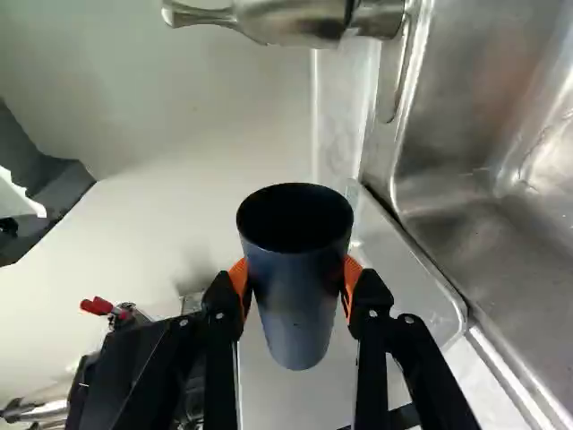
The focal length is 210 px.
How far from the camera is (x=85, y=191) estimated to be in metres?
0.377

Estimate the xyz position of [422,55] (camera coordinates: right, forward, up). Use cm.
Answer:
(15.3, 25.2, 20.3)

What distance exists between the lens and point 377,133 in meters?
0.372

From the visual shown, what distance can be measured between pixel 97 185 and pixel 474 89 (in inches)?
25.48

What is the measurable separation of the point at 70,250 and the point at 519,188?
89.9cm

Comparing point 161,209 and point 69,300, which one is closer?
point 161,209

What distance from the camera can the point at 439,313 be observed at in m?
0.301

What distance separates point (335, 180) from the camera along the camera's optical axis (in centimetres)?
49.2

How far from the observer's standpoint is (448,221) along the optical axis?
0.340 metres

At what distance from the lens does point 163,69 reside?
1.070 ft

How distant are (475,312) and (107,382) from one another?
25.12 inches

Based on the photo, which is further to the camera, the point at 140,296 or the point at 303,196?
the point at 140,296

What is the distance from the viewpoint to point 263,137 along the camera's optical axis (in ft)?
1.398

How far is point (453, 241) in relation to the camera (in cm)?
31.3

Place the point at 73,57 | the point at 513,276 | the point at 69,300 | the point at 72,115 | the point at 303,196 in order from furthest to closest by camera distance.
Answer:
the point at 69,300 → the point at 72,115 → the point at 73,57 → the point at 513,276 → the point at 303,196

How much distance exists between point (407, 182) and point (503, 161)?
0.155m

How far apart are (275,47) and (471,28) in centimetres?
26.3

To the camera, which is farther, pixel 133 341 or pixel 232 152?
pixel 133 341

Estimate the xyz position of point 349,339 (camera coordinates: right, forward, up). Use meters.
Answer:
(0.110, 0.430, -0.231)

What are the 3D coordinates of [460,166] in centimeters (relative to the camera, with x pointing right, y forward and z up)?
(27.8, 35.5, 9.7)

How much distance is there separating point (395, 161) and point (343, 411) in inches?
16.30

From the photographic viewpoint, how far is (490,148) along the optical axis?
33.9 centimetres

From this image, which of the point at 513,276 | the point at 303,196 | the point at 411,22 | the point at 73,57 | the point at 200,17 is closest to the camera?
the point at 303,196
